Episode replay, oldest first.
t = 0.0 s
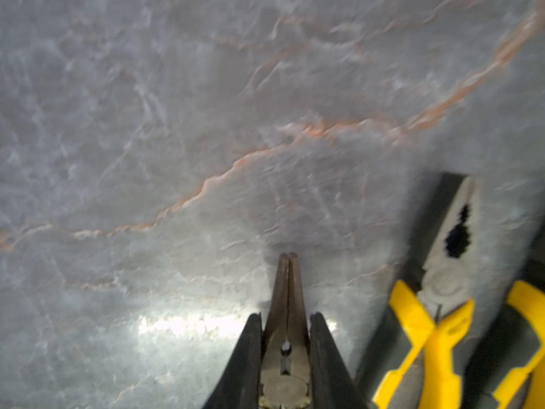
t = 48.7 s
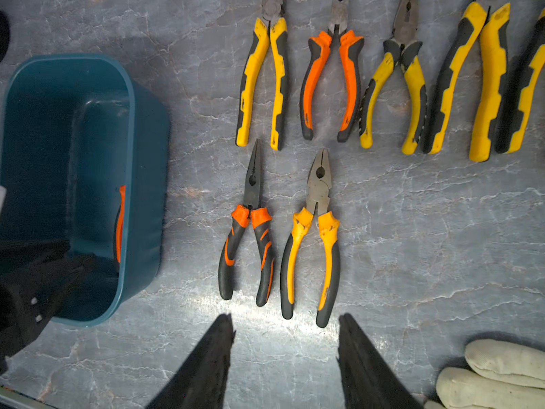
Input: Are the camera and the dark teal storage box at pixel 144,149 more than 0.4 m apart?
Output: no
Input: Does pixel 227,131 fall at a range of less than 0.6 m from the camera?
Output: yes
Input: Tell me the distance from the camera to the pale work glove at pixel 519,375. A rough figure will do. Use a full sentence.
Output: The camera sees the pale work glove at pixel 519,375 at a depth of 0.19 m.
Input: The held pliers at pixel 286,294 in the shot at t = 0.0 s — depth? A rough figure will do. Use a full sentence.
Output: The camera's distance to the held pliers at pixel 286,294 in the shot at t = 0.0 s comes out to 0.09 m.
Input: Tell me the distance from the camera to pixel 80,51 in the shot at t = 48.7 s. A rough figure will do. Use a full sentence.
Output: Along the camera's viewing axis, pixel 80,51 in the shot at t = 48.7 s is 0.31 m out.
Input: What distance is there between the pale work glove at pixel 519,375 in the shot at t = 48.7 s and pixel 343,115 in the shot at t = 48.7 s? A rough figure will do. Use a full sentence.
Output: The direct distance between the pale work glove at pixel 519,375 in the shot at t = 48.7 s and pixel 343,115 in the shot at t = 48.7 s works out to 0.27 m.
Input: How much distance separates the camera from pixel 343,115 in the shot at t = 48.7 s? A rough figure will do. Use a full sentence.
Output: The range from the camera to pixel 343,115 in the shot at t = 48.7 s is 0.23 m.
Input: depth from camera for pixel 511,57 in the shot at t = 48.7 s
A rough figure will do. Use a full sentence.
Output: The scene depth at pixel 511,57 in the shot at t = 48.7 s is 0.20 m.
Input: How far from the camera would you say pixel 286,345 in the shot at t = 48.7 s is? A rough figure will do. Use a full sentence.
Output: The scene depth at pixel 286,345 in the shot at t = 48.7 s is 0.25 m.
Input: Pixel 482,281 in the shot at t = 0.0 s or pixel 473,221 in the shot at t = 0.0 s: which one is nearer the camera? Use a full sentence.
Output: In the comparison between pixel 482,281 in the shot at t = 0.0 s and pixel 473,221 in the shot at t = 0.0 s, the closer to the camera is pixel 473,221 in the shot at t = 0.0 s.
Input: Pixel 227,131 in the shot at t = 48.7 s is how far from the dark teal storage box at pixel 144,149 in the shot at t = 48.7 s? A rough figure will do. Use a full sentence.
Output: The distance of the dark teal storage box at pixel 144,149 in the shot at t = 48.7 s from pixel 227,131 in the shot at t = 48.7 s is about 0.09 m.
